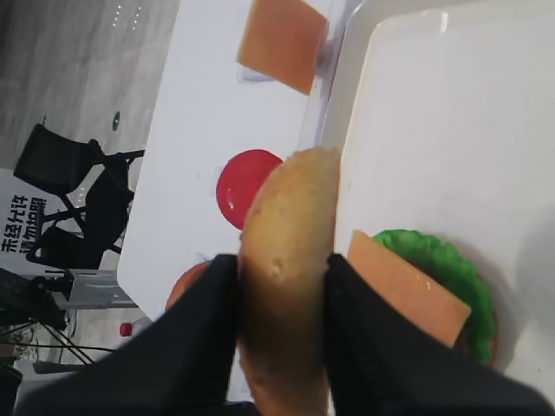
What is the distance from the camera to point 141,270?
680 millimetres

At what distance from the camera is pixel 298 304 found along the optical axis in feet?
0.312

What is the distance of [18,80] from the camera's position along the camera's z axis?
20.317ft

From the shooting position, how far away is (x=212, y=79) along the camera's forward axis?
615mm

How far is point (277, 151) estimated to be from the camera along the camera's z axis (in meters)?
0.473

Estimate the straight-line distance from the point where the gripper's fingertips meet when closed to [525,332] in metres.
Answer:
0.203

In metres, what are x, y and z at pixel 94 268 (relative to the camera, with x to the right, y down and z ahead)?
(-0.922, 0.366, 2.114)

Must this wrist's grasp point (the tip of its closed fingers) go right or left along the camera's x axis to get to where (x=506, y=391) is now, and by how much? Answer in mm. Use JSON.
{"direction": "right", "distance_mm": 31}

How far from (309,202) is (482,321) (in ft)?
0.648

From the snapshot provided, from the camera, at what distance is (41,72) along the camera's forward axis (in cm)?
576.6

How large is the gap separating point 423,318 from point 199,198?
1.289ft

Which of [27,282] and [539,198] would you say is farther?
[27,282]

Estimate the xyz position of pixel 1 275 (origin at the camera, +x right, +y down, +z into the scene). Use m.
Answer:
(-0.677, 0.196, 1.037)

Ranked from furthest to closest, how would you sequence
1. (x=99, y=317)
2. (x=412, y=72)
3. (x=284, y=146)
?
(x=99, y=317)
(x=284, y=146)
(x=412, y=72)

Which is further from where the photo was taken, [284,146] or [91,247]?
[91,247]

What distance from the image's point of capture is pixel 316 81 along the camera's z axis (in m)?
0.413

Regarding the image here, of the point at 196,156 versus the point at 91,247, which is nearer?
the point at 196,156

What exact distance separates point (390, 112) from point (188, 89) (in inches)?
15.60

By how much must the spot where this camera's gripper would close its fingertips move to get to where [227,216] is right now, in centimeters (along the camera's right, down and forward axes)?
(-4.8, -0.5, 26.8)

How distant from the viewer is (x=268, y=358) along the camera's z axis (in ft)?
0.326

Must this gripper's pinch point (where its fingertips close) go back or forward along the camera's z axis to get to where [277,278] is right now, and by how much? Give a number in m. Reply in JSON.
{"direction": "back", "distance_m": 0.028}

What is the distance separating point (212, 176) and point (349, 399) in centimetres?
50.0

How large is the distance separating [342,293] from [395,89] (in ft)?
0.983

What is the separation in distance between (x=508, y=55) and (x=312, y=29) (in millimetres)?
186

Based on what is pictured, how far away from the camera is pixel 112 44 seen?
4062mm

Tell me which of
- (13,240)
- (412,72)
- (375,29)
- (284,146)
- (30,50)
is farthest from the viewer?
(30,50)

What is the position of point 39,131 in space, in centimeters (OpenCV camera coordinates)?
(-106.7, -28.1, 189.5)
